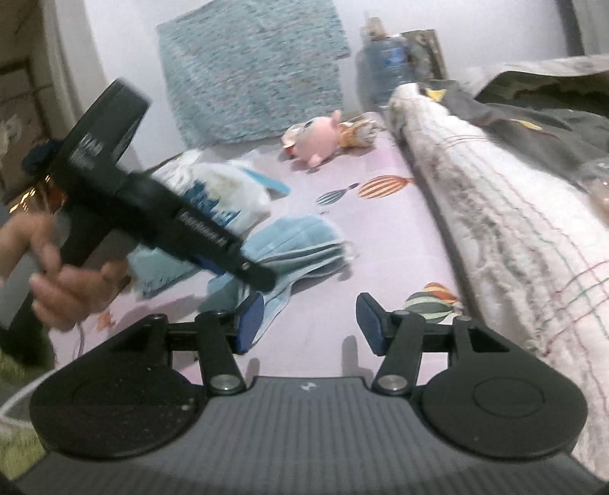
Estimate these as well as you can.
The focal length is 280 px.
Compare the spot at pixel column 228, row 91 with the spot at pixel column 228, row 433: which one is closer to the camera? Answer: the spot at pixel column 228, row 433
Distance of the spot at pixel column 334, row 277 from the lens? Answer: approx. 26.5 cm
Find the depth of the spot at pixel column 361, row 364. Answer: approx. 17.9 cm
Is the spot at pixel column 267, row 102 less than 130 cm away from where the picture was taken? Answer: no
